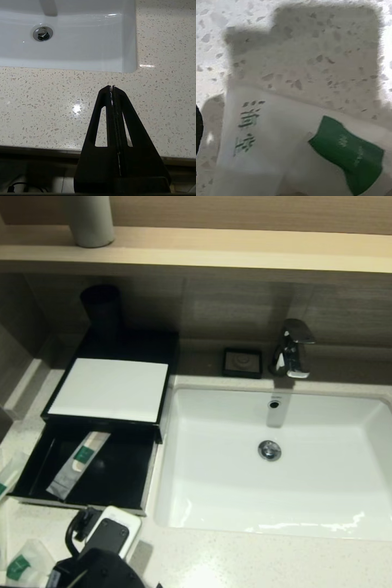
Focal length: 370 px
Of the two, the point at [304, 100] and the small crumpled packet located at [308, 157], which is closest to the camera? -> the small crumpled packet located at [308, 157]
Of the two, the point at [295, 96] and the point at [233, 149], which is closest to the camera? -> the point at [233, 149]
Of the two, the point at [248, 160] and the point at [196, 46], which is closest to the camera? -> the point at [248, 160]
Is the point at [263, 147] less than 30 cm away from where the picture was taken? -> yes
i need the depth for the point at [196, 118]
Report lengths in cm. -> 12.4 cm
